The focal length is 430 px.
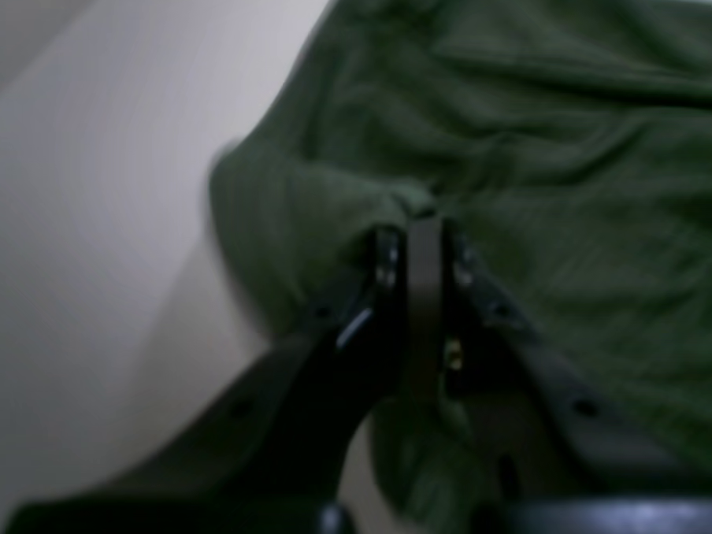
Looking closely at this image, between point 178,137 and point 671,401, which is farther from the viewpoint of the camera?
point 178,137

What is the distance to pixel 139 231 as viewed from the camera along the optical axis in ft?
0.775

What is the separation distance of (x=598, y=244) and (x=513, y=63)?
0.311 feet

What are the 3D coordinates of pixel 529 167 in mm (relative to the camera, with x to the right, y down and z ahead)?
(79, -46, 186)

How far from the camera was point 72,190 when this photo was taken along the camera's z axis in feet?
0.829

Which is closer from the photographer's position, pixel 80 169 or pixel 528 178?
pixel 528 178

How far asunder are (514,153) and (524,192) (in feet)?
0.063

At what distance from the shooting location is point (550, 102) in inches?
7.55

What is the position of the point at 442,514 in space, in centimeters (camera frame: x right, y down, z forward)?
(3.4, 9.7, 16.4)

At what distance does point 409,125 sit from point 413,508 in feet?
0.551

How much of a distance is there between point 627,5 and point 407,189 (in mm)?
139

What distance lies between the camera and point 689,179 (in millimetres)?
170

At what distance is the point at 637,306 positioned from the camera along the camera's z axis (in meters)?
0.167

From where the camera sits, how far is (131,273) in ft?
0.760

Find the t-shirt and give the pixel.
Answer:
(613,216)

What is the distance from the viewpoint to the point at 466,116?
0.197 metres

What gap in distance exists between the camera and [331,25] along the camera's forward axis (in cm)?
22.1
